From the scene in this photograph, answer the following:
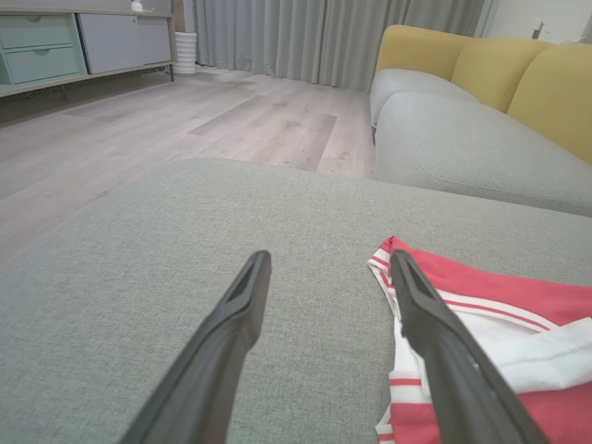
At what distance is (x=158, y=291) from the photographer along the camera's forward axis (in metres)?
0.243

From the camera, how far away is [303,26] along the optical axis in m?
3.285

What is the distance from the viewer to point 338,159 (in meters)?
1.542

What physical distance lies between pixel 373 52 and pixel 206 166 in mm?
3424

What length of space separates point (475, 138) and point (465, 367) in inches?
33.21

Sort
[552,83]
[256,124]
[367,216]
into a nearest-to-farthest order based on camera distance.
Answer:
[367,216] → [552,83] → [256,124]

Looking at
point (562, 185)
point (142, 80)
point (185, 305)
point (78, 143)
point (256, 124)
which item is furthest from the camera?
point (142, 80)

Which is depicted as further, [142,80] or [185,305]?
[142,80]

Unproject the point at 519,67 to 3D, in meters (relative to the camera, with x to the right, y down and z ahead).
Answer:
(1.076, -0.752, 1.346)

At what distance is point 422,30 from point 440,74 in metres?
0.386

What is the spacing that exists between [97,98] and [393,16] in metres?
2.791

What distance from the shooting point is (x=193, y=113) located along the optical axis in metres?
1.989

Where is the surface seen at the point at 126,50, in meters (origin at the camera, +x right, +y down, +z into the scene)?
(-1.134, -1.156, 2.151)

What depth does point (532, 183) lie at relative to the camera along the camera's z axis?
0.577 metres

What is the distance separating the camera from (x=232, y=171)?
0.447 m

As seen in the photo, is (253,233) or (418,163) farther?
(418,163)

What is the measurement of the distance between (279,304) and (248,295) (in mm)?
155

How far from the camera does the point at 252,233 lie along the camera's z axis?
0.308 meters

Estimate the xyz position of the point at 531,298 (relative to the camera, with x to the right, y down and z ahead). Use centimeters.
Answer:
(19.1, 6.2, 22.0)

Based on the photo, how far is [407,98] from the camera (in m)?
1.277

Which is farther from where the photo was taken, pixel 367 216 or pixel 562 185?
pixel 562 185

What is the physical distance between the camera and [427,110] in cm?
102.1

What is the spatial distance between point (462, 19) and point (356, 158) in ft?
8.446
